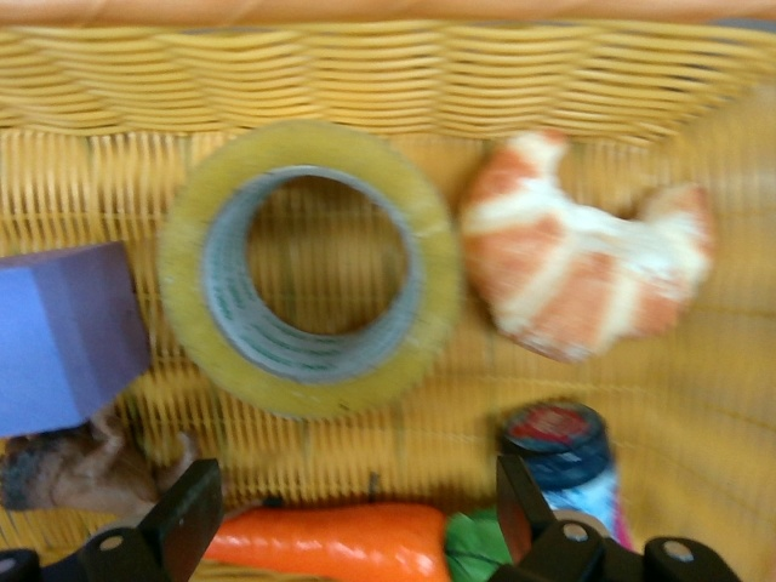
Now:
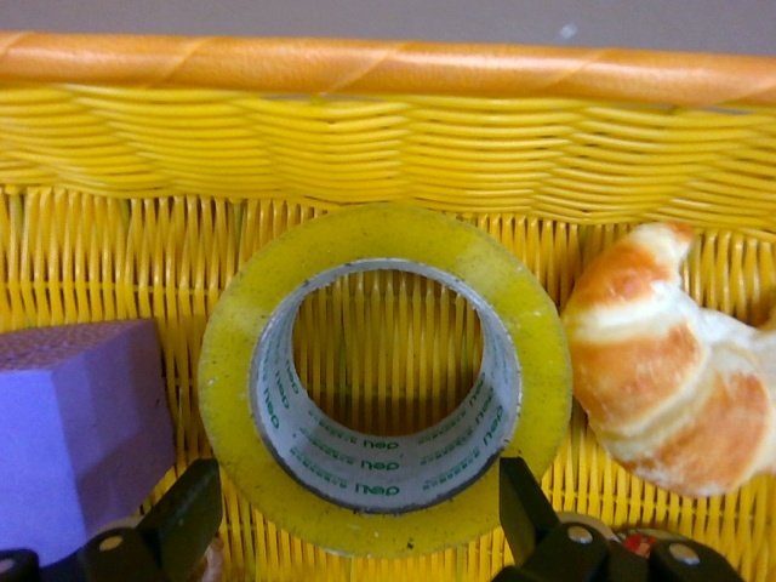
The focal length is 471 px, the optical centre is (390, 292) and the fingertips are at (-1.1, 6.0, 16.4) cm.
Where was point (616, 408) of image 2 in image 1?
[498, 286]
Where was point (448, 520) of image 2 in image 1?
[373, 385]
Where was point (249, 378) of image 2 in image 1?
[198, 274]
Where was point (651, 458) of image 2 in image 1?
[529, 328]
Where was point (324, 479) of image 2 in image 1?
[272, 360]
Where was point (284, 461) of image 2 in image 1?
[235, 343]
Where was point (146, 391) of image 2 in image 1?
[118, 301]
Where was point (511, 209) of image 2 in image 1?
[416, 128]
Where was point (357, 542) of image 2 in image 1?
[299, 406]
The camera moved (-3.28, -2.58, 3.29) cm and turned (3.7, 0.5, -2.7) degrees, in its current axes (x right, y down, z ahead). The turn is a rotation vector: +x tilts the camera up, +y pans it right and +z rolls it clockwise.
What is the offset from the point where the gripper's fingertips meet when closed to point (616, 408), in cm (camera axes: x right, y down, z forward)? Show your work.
Match in image 1: (498, 286)
Lens distortion: small
With the camera's turn undone = (498, 286) rotated by (-3.7, -0.5, 2.7) degrees = (493, 321)
Disparity in x = 493 - 616 = -123 px
Pixels from centre = 493 - 390 = 103 px
Depth = (focal length · move right - pixels from centre · move ahead) / disparity = (471 · (-3.28) - 103 · 3.29) / (-123) = (-1544.88 - 338.87) / (-123) = -1883.75 / (-123) = 15.3 cm
Right of the camera = (x - centre x) · depth / focal length = (616 - 390) · 15.3 / 471 = 7.3 cm
Down from the camera = (y - centre y) · depth / focal length = (408 - 292) · 15.3 / 471 = 3.8 cm
From the fingertips = (right, down, depth) - fingertips = (7.3, 3.8, 15.3) - (-1.1, 6.0, 16.4) = (8.4, -2.2, -1.1) cm
Would closing now pinch that exact spot? no
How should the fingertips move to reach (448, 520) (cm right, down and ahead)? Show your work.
Match in image 1: (373, 385)
Lens distortion: small
With the camera's turn undone = (373, 385) rotated by (-3.7, -0.5, 2.7) degrees = (363, 416)
Disparity in y = 416 - 520 = -104 px
Pixels from centre = 416 - 292 = 124 px
Depth = (focal length · move down - pixels from centre · move ahead) / disparity = (471 · (-2.58) - 124 · 3.29) / (-104) = (-1215.18 - 407.96) / (-104) = -1623.14 / (-104) = 15.6 cm
Right of the camera = (x - centre x) · depth / focal length = (448 - 390) · 15.6 / 471 = 1.9 cm
Down from the camera = (y - centre y) · depth / focal length = (520 - 292) · 15.6 / 471 = 7.6 cm
From the fingertips = (right, down, depth) - fingertips = (1.9, 7.6, 15.6) - (-1.1, 6.0, 16.4) = (3.0, 1.6, -0.8) cm
Would closing now pinch that exact spot? maybe
